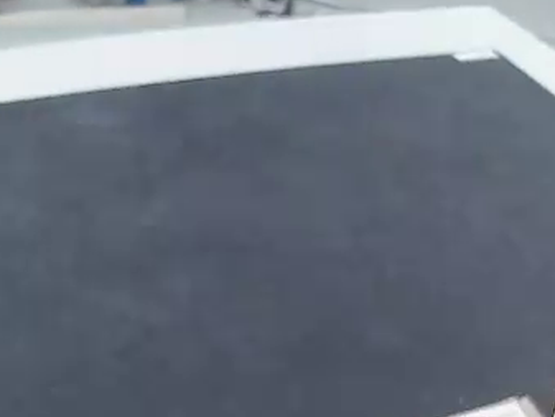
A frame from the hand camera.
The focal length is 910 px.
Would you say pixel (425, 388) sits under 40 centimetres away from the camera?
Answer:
No
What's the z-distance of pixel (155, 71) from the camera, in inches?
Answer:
39.5 inches
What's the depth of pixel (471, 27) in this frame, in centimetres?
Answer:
123.1 centimetres
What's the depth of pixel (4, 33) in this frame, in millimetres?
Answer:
2897 millimetres
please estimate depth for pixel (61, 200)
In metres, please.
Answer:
0.766 metres
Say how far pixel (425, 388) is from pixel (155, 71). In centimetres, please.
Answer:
53.8 centimetres
